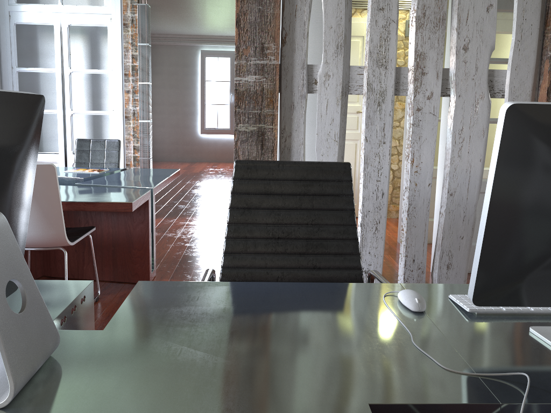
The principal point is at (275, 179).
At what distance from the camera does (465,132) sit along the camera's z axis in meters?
2.02

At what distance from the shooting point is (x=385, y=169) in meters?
2.03

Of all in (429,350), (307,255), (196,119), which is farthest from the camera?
(196,119)

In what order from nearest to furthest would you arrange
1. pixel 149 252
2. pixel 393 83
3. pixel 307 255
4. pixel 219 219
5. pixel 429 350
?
pixel 429 350
pixel 307 255
pixel 393 83
pixel 149 252
pixel 219 219

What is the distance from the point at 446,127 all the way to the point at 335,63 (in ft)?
5.91

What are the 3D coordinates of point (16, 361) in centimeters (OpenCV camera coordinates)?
(-40, 28, 74)

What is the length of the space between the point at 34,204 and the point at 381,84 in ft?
5.95

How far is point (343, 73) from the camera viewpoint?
1.97m

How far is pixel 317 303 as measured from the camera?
116cm

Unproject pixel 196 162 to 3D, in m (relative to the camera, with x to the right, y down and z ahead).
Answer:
(-1.91, -0.42, 11.52)

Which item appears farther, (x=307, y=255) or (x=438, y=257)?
(x=438, y=257)

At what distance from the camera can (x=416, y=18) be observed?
1946 mm

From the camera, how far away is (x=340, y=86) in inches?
77.7

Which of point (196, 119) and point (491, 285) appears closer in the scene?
point (491, 285)

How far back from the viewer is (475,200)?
81.1 inches

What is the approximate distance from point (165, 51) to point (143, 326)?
11.1 m

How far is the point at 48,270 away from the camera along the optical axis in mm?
3394

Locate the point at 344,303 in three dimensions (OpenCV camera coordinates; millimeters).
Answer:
(168, 300, 1161)

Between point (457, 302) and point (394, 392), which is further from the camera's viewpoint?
point (457, 302)

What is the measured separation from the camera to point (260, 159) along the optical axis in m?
1.96

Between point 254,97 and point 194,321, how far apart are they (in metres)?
1.10

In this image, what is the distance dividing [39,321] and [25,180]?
27cm

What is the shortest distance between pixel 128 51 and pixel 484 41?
155 inches
